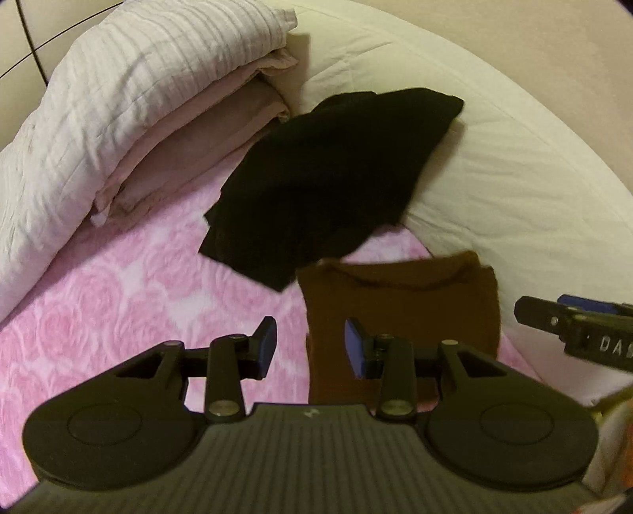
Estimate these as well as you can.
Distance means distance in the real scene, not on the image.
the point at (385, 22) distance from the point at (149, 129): 44.5 cm.
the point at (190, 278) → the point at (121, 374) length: 41.1 cm.
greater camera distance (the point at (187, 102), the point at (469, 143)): The point at (187, 102).
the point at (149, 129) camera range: 39.3 cm.
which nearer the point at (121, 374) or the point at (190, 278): The point at (121, 374).
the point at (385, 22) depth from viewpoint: 39.3 cm.
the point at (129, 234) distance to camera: 48.6 cm.
